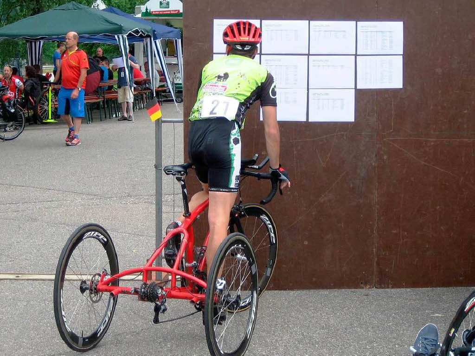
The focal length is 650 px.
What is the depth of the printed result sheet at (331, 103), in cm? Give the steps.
Edges: (308, 105), (354, 105)
Real size ≈ 35.7 cm
Apparent size = 354 - 308 = 46 px
Depth = focal length · real size / apparent size = 650 · 35.7 / 46 = 504.5 cm
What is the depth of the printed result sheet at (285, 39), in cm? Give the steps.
Edges: (262, 36), (308, 36)
Real size ≈ 35.1 cm
Apparent size = 308 - 262 = 46 px
Depth = focal length · real size / apparent size = 650 · 35.1 / 46 = 496.0 cm
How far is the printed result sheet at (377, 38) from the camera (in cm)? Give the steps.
Edges: (356, 38), (403, 38)
Real size ≈ 35.4 cm
Apparent size = 403 - 356 = 47 px
Depth = focal length · real size / apparent size = 650 · 35.4 / 47 = 489.6 cm
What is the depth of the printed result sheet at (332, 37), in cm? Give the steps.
Edges: (309, 37), (355, 37)
Real size ≈ 35.2 cm
Apparent size = 355 - 309 = 46 px
Depth = focal length · real size / apparent size = 650 · 35.2 / 46 = 497.4 cm
